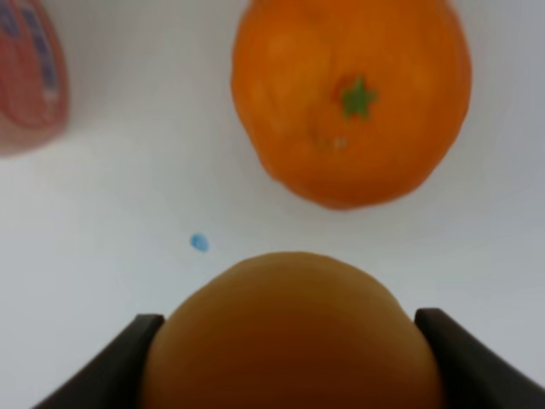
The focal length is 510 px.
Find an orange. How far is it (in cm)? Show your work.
Position in the image: (352, 89)
Opposite edges: (235, 104), (468, 104)
Size in the image = 468 − 235 = 233 px
Actual size ≈ 6.8 cm
Depth = focal length × actual size ÷ size in the image = 510 × 6.8 ÷ 233 = 14.9 cm
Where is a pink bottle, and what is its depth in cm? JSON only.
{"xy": [32, 68], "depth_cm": 16.3}
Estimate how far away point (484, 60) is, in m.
0.187
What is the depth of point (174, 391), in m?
0.090
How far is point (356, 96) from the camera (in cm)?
13.9
